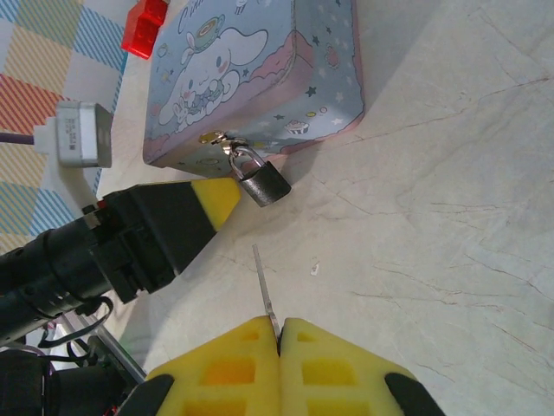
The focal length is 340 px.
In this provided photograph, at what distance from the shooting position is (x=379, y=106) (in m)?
0.22

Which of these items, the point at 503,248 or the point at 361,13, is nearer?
the point at 503,248

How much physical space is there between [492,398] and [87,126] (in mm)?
267

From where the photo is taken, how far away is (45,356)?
0.37 meters

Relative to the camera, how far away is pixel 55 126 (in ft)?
0.70

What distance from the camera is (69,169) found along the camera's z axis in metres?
0.22

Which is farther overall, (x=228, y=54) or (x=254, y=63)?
(x=228, y=54)

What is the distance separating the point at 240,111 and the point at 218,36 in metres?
0.07

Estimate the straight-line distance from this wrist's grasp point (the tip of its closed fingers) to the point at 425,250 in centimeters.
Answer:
12.1

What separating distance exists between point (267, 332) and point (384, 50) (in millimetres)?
209

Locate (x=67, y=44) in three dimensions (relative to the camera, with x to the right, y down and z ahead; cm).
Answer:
(-37.7, -30.2, 61.8)

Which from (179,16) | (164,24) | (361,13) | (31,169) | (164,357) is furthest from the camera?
(31,169)

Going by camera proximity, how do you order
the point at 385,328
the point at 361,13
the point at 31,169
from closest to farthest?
the point at 385,328 → the point at 361,13 → the point at 31,169

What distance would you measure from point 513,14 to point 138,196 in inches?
8.75

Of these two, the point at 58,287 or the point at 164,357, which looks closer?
the point at 58,287

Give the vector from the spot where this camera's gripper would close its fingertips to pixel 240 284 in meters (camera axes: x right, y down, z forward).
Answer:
(-0.029, 0.028, 0.193)

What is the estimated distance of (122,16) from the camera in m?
0.68

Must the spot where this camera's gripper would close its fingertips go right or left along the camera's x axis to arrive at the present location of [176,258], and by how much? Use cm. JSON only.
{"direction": "left", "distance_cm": 6.0}

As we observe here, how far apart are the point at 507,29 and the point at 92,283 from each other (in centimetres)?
28.4

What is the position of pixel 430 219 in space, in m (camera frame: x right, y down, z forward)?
(0.085, 0.006, 0.184)

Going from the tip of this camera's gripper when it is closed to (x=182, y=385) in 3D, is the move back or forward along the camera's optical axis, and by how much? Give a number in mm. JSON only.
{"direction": "back", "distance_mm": 31}

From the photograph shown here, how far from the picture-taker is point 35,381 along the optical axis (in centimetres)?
34.0

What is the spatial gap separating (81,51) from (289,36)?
621 mm

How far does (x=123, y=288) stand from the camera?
0.668ft

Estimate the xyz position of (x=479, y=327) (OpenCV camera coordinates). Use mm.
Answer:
(97, 56, 159)

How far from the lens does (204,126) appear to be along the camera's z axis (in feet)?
0.74

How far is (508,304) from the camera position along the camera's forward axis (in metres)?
0.15
